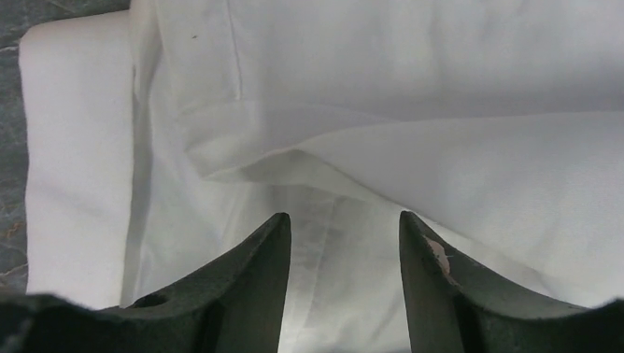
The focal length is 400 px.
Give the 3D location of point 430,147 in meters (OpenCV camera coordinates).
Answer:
(0.043, -0.011, 0.145)

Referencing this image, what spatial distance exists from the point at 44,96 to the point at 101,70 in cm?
2.3

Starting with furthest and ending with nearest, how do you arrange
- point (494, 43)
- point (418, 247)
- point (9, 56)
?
1. point (9, 56)
2. point (494, 43)
3. point (418, 247)

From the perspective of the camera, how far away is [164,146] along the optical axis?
0.16 metres

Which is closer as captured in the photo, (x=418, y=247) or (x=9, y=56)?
(x=418, y=247)

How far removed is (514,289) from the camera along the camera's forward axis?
7.7 cm

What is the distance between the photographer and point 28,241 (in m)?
0.18

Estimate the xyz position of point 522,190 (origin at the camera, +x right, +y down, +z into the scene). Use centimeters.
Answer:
(7.8, 0.5, 14.3)

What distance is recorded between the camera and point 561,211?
14.3cm

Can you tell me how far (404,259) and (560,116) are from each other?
8.0cm

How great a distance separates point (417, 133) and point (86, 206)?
5.24 inches

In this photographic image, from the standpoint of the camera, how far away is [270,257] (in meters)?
0.11

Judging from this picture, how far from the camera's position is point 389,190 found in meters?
0.15

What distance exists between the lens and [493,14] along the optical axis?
0.13m

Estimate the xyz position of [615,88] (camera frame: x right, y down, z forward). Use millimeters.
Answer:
(112, -33, 138)

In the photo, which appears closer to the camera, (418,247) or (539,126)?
(418,247)

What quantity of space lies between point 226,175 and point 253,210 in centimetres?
1.9

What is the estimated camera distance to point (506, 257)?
0.488ft

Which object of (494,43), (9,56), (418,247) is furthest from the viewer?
(9,56)

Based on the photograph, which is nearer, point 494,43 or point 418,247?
point 418,247

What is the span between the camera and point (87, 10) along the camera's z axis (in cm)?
15.0

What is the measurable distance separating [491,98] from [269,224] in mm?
91

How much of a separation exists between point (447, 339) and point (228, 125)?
103 mm
